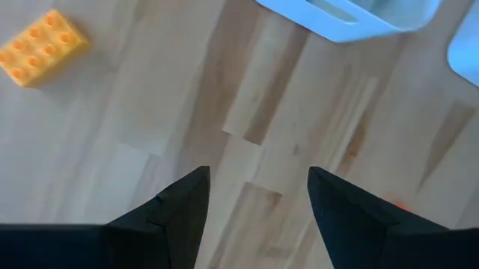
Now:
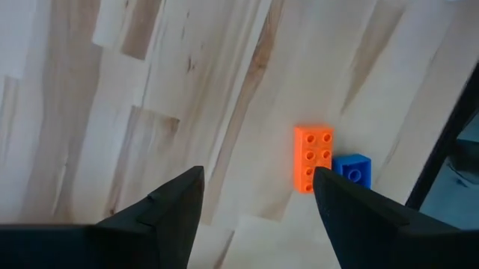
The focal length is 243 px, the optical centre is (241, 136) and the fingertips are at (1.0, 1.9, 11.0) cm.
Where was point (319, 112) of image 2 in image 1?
[397, 192]
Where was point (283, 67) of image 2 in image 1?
[370, 155]
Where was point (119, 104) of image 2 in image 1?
[234, 180]
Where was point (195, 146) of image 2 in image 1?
[292, 217]
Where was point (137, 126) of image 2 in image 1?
[246, 198]
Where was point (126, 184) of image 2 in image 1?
[229, 247]
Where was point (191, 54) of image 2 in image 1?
[298, 142]
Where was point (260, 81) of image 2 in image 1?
[350, 165]
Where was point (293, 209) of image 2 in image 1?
out of view
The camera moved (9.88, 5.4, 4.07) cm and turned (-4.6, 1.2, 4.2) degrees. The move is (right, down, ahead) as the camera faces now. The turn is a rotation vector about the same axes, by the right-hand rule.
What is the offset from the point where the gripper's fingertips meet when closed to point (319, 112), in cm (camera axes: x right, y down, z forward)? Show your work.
In image 1: (397, 192)
Lens distortion: small
Without the rotation = (397, 192) rotated by (4.6, -1.2, -4.2) degrees = (391, 160)
Shift in x = 391 − 319 = 72 px
Pixels from centre = 391 − 241 = 150 px
Depth = (focal length × move right − pixels from centre × move ahead) ÷ shift = (243 × 9.88 − 150 × 4.07) ÷ 72 = (2400.84 − 610.5) ÷ 72 = 1790.34 ÷ 72 = 24.9 cm
Right of the camera = (x − centre x) × depth ÷ focal length = (319 − 241) × 24.9 ÷ 243 = 8.0 cm
Down from the camera = (y − centre y) × depth ÷ focal length = (112 − 136) × 24.9 ÷ 243 = -2.5 cm
Offset = (right, down, depth) − fingertips = (8.0, -2.5, 24.9) − (1.0, 1.9, 11.0) = (7.0, -4.4, 13.9) cm
Between the fingers? no
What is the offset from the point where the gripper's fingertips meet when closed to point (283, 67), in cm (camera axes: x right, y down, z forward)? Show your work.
In image 1: (370, 155)
Lens distortion: small
Without the rotation = (370, 155) rotated by (4.6, -1.2, -4.2) degrees = (364, 126)
Shift in x = 364 − 283 = 81 px
Pixels from centre = 364 − 241 = 123 px
Depth = (focal length × move right − pixels from centre × move ahead) ÷ shift = (243 × 9.88 − 123 × 4.07) ÷ 81 = (2400.84 − 500.61) ÷ 81 = 1900.23 ÷ 81 = 23.5 cm
Right of the camera = (x − centre x) × depth ÷ focal length = (283 − 241) × 23.5 ÷ 243 = 4.1 cm
Down from the camera = (y − centre y) × depth ÷ focal length = (67 − 136) × 23.5 ÷ 243 = -6.7 cm
Offset = (right, down, depth) − fingertips = (4.1, -6.7, 23.5) − (1.0, 1.9, 11.0) = (3.1, -8.6, 12.5) cm
Between the fingers? no
